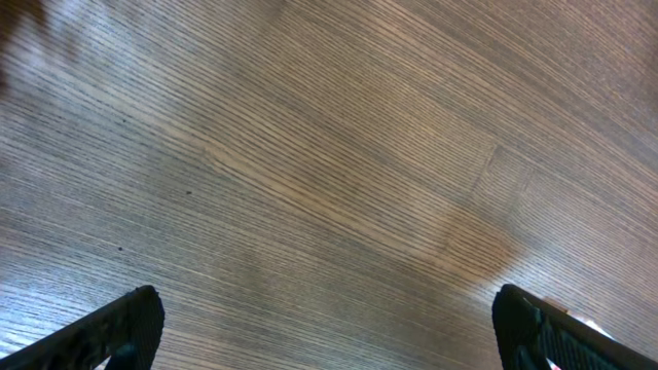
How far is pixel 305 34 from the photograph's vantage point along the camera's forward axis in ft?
0.631

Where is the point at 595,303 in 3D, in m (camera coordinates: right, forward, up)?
(0.212, 0.263, -0.094)

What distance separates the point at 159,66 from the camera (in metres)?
0.175

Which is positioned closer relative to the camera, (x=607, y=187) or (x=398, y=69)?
(x=398, y=69)

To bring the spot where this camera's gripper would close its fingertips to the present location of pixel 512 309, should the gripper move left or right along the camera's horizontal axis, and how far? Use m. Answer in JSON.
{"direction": "right", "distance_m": 0.048}

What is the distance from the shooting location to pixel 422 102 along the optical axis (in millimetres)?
213

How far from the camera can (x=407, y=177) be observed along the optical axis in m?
0.215

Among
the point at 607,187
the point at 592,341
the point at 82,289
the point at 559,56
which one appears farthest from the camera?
the point at 607,187

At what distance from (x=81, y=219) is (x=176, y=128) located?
0.221 ft

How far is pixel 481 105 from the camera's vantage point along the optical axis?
0.733 feet

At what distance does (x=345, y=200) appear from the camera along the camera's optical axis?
20.6 cm

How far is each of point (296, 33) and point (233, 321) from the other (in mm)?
171

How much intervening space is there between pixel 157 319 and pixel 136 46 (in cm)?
14.5

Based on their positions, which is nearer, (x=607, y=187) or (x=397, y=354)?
(x=397, y=354)

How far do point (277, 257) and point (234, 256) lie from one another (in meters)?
0.024

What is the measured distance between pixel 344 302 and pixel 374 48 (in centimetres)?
15.9

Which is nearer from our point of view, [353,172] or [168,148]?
[168,148]

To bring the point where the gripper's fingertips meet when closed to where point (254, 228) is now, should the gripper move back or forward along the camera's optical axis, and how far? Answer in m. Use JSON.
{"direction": "forward", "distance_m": 0.099}

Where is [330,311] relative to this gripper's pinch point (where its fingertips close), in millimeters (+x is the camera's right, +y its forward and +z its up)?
(1, 114, -45)

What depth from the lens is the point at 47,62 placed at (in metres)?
0.163

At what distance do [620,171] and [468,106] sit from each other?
14.6 centimetres

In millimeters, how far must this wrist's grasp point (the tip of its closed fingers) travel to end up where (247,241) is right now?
109

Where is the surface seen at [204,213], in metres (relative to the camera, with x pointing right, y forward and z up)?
(-0.071, 0.186, -0.015)

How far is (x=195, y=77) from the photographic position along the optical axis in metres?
0.180

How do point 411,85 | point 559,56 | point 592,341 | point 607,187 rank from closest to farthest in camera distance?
point 592,341 → point 411,85 → point 559,56 → point 607,187

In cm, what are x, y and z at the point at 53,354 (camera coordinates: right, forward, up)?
(-5.0, 6.0, -3.1)

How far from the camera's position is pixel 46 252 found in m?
0.170
